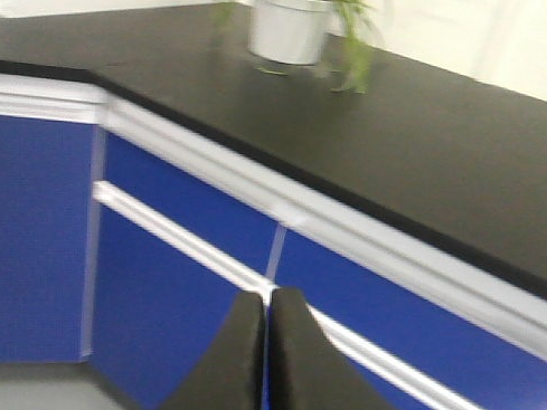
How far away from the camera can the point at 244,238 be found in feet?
2.713

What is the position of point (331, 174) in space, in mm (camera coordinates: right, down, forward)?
(74, -38, 697)

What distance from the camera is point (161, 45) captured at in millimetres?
1031

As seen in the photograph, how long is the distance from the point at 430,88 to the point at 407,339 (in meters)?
0.520

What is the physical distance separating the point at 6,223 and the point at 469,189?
2.585 ft

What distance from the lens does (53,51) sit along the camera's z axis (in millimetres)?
908

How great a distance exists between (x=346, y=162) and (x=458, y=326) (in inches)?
9.61

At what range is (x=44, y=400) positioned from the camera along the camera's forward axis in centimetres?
120.3

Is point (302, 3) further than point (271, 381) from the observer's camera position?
Yes

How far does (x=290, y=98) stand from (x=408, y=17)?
60.3 cm

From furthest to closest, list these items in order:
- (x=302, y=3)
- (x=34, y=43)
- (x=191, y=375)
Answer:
1. (x=302, y=3)
2. (x=34, y=43)
3. (x=191, y=375)

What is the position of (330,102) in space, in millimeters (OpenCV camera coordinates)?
(95, -171, 910)

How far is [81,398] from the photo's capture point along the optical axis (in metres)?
1.223

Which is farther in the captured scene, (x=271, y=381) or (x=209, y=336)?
(x=209, y=336)

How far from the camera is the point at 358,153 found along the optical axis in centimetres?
75.9

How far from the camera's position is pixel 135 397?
45.51 inches

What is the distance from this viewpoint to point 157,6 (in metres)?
1.291

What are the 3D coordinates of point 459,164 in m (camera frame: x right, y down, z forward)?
(0.257, -0.056, 0.770)

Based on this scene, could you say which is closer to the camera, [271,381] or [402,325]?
[271,381]

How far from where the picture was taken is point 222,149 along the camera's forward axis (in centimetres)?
77.4

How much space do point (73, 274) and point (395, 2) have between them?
96.6 cm

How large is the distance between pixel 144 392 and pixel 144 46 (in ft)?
2.247

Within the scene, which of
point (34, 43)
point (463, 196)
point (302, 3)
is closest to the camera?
point (463, 196)
